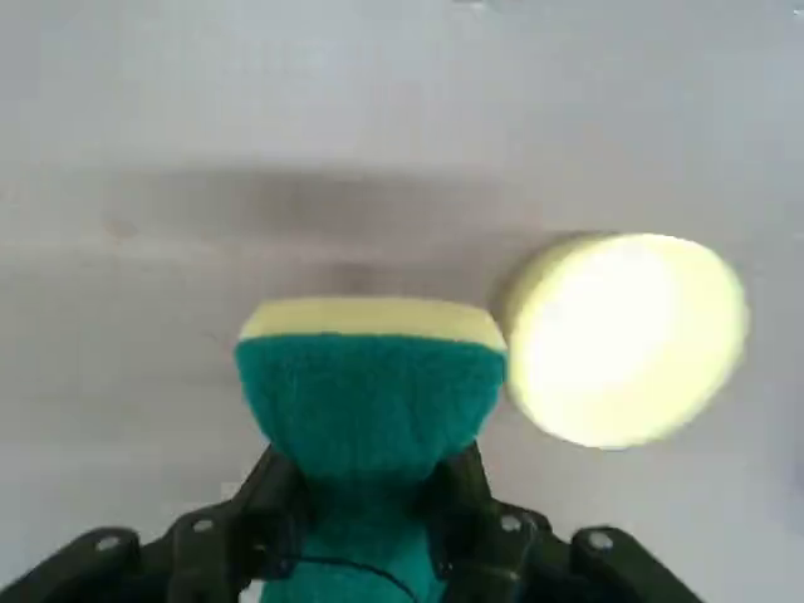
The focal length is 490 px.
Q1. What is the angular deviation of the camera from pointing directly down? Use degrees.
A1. 23°

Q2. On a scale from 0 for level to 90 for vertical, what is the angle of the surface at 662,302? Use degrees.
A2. 41°

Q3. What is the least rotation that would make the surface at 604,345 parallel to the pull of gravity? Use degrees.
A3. 86°

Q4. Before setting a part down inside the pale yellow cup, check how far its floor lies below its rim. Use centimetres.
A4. 3.1 cm

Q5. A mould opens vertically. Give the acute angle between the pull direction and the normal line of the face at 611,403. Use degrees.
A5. 53°

